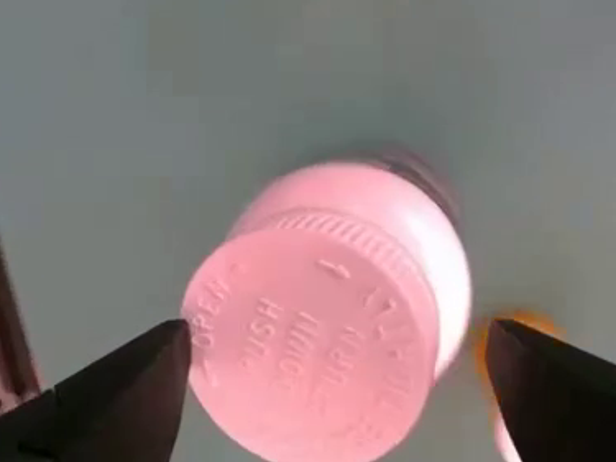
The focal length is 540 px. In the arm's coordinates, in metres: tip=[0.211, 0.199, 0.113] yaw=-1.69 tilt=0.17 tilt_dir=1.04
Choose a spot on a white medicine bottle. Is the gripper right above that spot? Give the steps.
White medicine bottle: at (329, 352)
Going straight down, the gripper lands at: (352, 352)
Offset right in the image ~ -0.004 m
Offset up in the image ~ 0.006 m
Image right, in the arm's axes = (cos(yaw), sin(yaw)) = (cos(-1.69), sin(-1.69)) = (-0.119, -0.993)
Image up, in the arm's axes = (-sin(yaw), cos(yaw)) = (0.993, -0.119)
Move = offset right * image right + offset up * image up = -0.004 * (-0.119, -0.993) + 0.006 * (0.993, -0.119) = (0.006, 0.003) m
New position = tip + move = (0.211, 0.199) + (0.006, 0.003) = (0.217, 0.202) m
Length of the move = sqrt(0.006**2 + 0.003**2) = 0.007 m
Lined up (within 0.02 m)? 0.007 < 0.02, so yes
